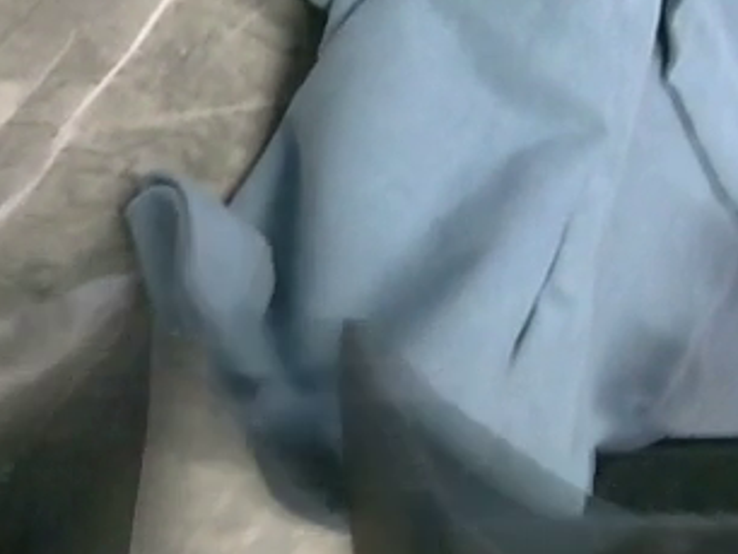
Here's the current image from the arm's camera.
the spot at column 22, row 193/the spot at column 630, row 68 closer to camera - the spot at column 22, row 193
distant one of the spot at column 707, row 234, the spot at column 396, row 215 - the spot at column 707, row 234
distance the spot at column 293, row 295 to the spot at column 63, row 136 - 5.3 cm
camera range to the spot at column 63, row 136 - 16.7 cm
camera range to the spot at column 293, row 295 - 18.4 cm
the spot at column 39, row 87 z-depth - 16.1 cm
